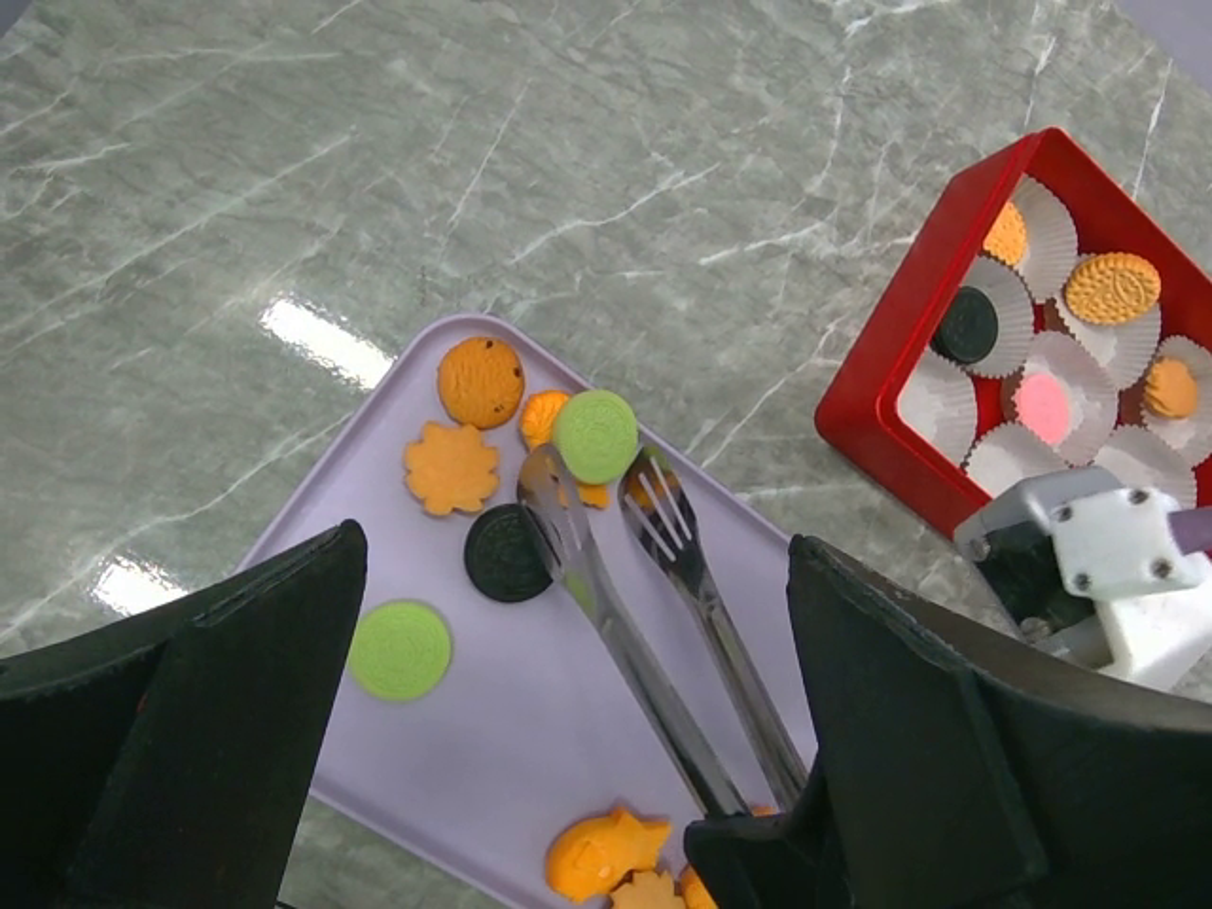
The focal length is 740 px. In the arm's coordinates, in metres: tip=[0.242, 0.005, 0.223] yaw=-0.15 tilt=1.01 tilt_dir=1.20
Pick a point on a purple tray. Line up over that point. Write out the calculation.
Purple tray: pixel (533, 737)
Spot straight below the gripper: (448, 533)
Gap right in the image: about 0.043 m
Gap up in the image: about -0.098 m
Image right, in the arm's axes = (cos(yaw), sin(yaw)) = (cos(-0.15), sin(-0.15)) = (0.989, -0.149)
Image up, in the arm's axes = (-sin(yaw), cos(yaw)) = (0.149, 0.989)
Move = gap right * image right + gap up * image up = 0.043 * (0.989, -0.149) + (-0.098) * (0.149, 0.989) = (0.028, -0.103) m
Goal = tip + move = (0.242, 0.005) + (0.028, -0.103) = (0.270, -0.098) m
Distance to move = sqrt(0.028^2 + (-0.103)^2) = 0.107 m
Lined up before the move (within 0.02 m)? 0.107 >= 0.02, so no
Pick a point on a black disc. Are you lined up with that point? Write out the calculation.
Black disc: pixel (502, 563)
Spot straight below the gripper: (448, 533)
Gap right in the image: about 0.024 m
Gap up in the image: about -0.014 m
Image right, in the arm's axes = (cos(yaw), sin(yaw)) = (cos(-0.15), sin(-0.15)) = (0.989, -0.149)
Image up, in the arm's axes = (-sin(yaw), cos(yaw)) = (0.149, 0.989)
Move = gap right * image right + gap up * image up = 0.024 * (0.989, -0.149) + (-0.014) * (0.149, 0.989) = (0.022, -0.017) m
Goal = tip + move = (0.242, 0.005) + (0.022, -0.017) = (0.264, -0.012) m
Distance to move = sqrt(0.022^2 + (-0.017)^2) = 0.028 m
Lined up (within 0.02 m)? 0.028 >= 0.02, so no
